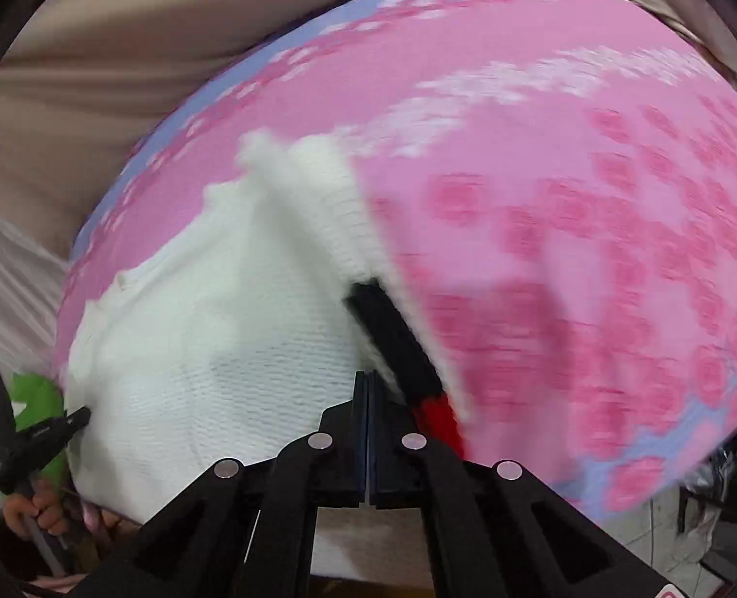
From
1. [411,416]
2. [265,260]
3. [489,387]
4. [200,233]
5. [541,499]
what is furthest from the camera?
[200,233]

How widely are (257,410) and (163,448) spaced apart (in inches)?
3.78

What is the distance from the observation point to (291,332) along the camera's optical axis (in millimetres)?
147

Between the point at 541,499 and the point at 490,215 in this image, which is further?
the point at 490,215

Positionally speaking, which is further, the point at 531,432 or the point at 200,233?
the point at 200,233

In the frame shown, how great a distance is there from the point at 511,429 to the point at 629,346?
6.8 centimetres

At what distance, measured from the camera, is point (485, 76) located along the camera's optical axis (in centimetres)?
17.7

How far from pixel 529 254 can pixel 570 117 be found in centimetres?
11.7

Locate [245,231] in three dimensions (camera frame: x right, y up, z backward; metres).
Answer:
(-0.081, 0.045, -0.186)

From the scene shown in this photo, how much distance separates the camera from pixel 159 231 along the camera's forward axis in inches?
11.19

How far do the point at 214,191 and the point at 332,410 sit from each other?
0.727 feet

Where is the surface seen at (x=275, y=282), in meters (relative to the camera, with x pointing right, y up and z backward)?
(-0.051, 0.009, -0.159)

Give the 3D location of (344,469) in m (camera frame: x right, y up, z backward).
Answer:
(-0.007, -0.045, -0.070)

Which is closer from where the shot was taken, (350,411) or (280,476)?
(280,476)

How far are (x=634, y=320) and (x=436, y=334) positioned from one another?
9.9 cm

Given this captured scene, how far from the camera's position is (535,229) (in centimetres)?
13.2

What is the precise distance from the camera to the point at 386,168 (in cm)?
17.9

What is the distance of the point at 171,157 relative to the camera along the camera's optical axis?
1.178 feet

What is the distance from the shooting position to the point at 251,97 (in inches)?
12.26

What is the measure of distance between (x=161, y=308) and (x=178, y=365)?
0.193 feet

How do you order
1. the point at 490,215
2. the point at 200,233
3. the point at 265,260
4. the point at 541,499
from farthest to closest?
the point at 200,233 → the point at 265,260 → the point at 490,215 → the point at 541,499

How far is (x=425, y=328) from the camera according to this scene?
0.139 m

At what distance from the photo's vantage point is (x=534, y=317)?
0.120 metres
